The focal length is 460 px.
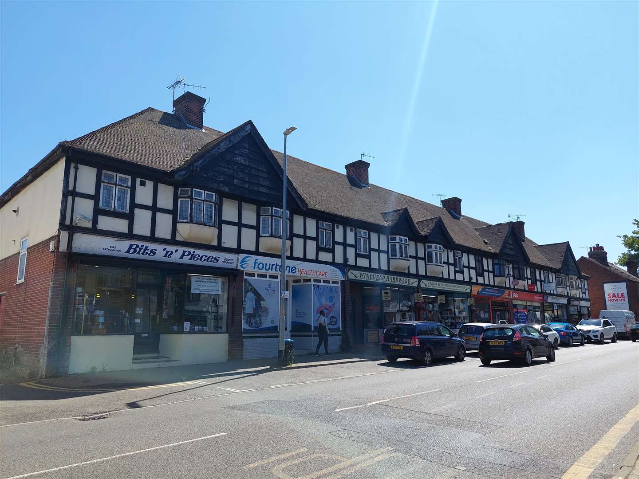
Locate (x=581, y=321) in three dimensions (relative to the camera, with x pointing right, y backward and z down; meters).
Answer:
(19.73, -35.00, 6.21)

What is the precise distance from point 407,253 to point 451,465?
73.1 ft

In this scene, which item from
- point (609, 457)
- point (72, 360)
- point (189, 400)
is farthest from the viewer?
point (72, 360)

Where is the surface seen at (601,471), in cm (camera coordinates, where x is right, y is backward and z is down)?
(326, -538, 269)

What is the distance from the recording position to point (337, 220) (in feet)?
78.0

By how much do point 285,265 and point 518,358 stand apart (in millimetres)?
9343

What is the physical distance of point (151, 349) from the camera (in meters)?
17.0

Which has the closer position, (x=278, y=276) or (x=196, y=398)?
(x=196, y=398)

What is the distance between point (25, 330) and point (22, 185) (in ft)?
21.1

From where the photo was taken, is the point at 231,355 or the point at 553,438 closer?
the point at 553,438

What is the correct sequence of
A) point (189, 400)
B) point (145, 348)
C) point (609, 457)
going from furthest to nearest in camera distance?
point (145, 348), point (189, 400), point (609, 457)

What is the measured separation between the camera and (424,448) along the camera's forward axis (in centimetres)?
618

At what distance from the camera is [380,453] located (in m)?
5.88

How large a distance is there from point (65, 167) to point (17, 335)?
251 inches

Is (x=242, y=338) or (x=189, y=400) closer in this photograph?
(x=189, y=400)

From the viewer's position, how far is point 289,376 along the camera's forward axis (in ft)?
46.8

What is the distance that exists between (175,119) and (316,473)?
20.0m

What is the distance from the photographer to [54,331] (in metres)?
13.8

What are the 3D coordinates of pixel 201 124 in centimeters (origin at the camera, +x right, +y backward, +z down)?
(-584, -2294, -567)

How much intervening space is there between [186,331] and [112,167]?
249 inches

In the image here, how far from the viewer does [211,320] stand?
59.0 feet

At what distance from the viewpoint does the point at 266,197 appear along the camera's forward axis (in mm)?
20031

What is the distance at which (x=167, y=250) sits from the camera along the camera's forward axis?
16625mm
